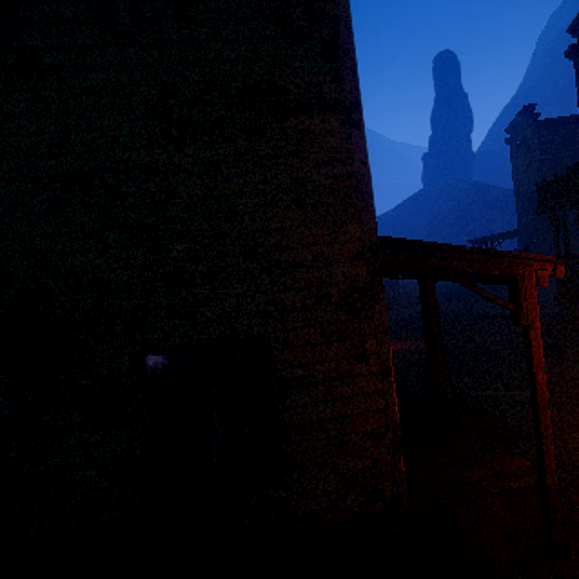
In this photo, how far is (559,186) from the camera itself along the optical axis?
19.3m

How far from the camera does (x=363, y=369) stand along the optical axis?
21.5 ft

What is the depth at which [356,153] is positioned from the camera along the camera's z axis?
643 centimetres

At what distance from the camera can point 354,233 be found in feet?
21.3

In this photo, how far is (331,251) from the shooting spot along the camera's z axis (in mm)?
6469

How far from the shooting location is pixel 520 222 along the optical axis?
4823 centimetres

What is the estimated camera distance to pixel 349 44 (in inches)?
251

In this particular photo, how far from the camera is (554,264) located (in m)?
6.79

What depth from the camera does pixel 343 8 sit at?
6.35 metres
